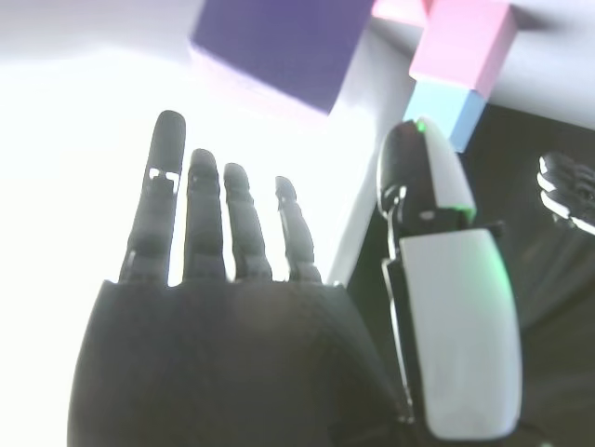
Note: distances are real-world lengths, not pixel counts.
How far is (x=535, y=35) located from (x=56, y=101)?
388 mm

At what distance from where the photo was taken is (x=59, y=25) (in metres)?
0.171

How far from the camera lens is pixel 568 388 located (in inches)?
26.23

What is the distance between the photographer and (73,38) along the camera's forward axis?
17.9cm

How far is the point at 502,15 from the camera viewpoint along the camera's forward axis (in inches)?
8.58

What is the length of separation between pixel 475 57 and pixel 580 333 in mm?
792

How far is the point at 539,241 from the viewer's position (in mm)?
734

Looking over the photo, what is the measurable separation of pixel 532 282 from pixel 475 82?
740mm

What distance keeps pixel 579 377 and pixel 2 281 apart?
1043 millimetres

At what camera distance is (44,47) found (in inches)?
6.76

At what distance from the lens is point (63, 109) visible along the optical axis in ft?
0.637

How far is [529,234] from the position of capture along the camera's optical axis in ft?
2.422

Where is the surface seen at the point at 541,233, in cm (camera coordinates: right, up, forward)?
(61.4, 1.7, 72.2)

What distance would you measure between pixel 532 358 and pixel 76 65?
3.376ft

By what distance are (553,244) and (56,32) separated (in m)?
0.976

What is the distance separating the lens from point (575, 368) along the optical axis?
0.669 metres

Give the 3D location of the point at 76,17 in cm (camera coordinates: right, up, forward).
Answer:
(-14.0, 14.1, 17.4)

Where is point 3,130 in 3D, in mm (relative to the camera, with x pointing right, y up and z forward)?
(-191, 71, 178)
